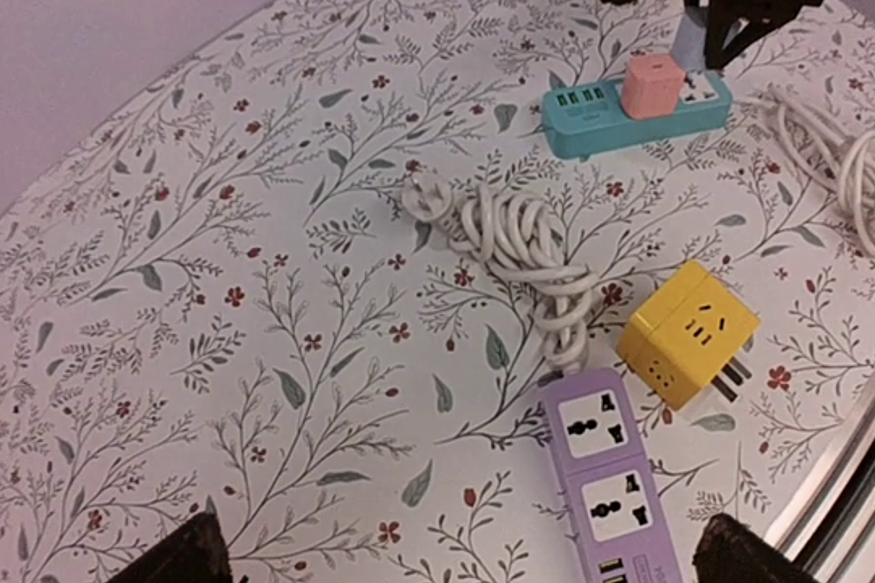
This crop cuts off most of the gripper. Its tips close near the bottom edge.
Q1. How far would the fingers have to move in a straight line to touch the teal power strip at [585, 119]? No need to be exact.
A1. 37cm

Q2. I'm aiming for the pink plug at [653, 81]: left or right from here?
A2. right

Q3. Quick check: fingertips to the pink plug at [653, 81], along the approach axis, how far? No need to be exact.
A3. 33cm

